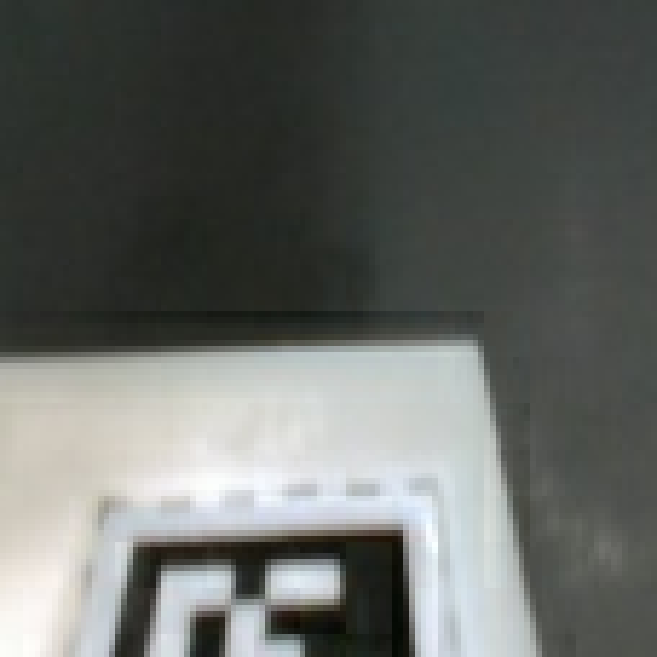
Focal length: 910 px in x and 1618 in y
(1) Roughly how far is the spot at (216, 193) from the spot at (54, 227) in the actual scene (millimetres)?
Solution: 24 mm
(2) How far does the spot at (533, 77) lie from the point of view of this shot (millimetres)?
Solution: 127 mm
(3) Need depth of the spot at (141, 135) from the camera. Measure in millimetres.
Solution: 132 mm
(4) If I'm looking through this camera, how far away is the spot at (440, 273) (millimetres)?
Solution: 135 mm
(5) What's the camera's distance to the spot at (596, 325) (millimetres)?
Solution: 136 mm
(6) What is the true 3D distance from the spot at (579, 72) to the spot at (596, 325) (millimetres)?
Solution: 23 mm
(7) what is distance of the spot at (216, 193) to the camera
Measure in millimetres.
Solution: 133 mm
